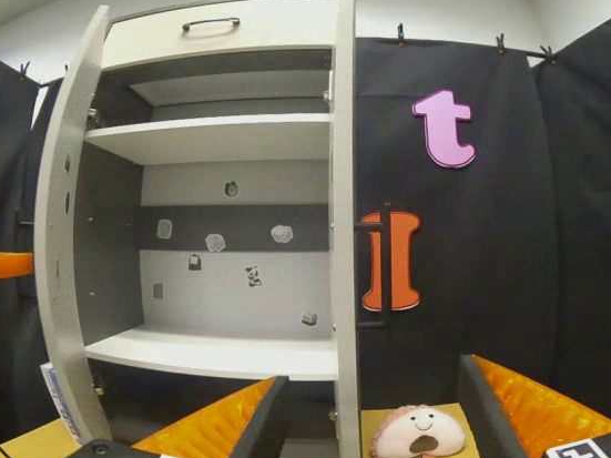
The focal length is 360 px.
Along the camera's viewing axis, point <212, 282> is 32.0 inches out.
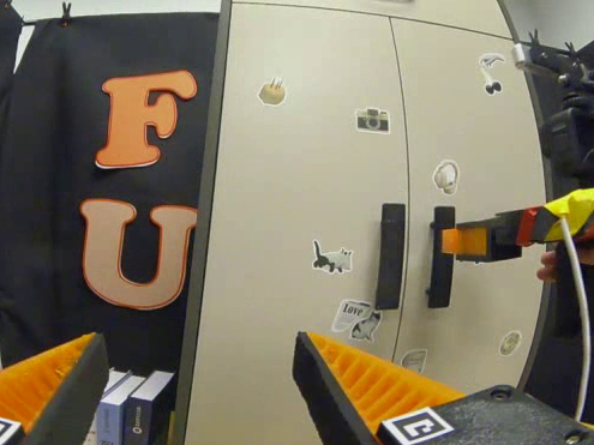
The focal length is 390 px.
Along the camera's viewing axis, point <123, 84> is 36.0 inches out.
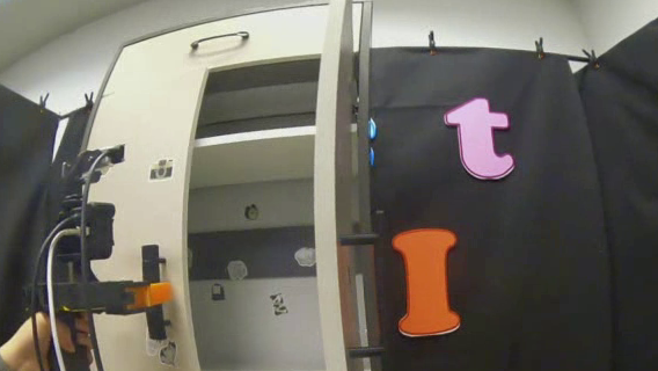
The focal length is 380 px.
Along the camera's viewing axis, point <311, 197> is 32.0 inches out.
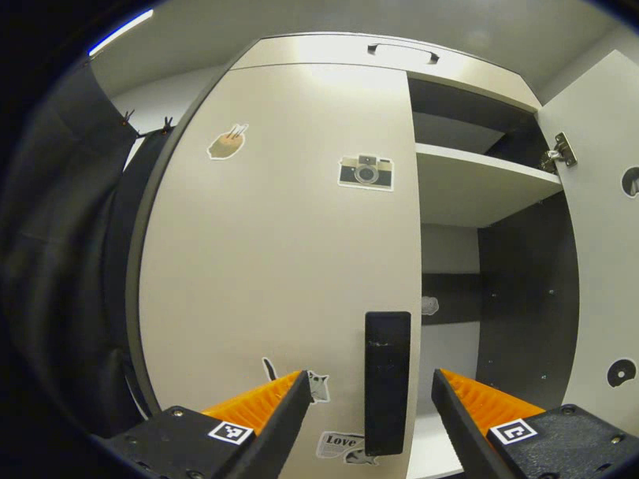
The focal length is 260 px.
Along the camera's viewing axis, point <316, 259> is 7.9 inches out.
